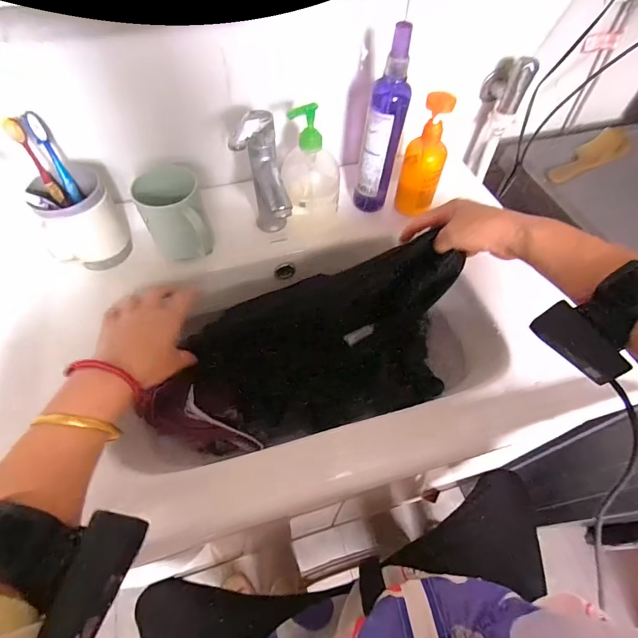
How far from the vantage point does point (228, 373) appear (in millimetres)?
490

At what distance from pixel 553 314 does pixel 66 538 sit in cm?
38.4

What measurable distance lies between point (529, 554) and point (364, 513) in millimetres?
547

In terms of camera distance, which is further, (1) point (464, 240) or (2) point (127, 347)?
(1) point (464, 240)

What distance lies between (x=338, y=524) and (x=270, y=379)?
0.731 meters

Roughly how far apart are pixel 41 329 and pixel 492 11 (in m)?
0.723

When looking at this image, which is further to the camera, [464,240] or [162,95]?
[162,95]

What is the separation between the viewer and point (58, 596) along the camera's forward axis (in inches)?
8.30

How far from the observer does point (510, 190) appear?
586 mm

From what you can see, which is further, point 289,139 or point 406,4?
point 289,139

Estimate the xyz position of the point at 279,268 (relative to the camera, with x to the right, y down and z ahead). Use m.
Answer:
(-0.060, -0.077, 0.559)

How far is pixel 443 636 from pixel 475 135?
68.6cm

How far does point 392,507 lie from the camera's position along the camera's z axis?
1.045 meters

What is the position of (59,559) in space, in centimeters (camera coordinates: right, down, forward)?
(-15.4, 14.3, 21.8)

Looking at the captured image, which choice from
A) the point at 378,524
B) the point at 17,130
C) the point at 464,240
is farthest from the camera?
the point at 378,524

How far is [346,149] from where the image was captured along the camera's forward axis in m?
0.585

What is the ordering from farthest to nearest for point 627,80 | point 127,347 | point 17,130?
1. point 627,80
2. point 17,130
3. point 127,347

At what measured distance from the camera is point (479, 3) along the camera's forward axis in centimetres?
49.6

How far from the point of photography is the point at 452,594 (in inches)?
11.73

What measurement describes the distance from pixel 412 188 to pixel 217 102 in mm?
288

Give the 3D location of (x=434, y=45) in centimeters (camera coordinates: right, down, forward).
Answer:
(16.5, -39.0, 52.5)

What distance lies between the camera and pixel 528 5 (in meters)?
0.506

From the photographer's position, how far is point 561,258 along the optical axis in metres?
0.308
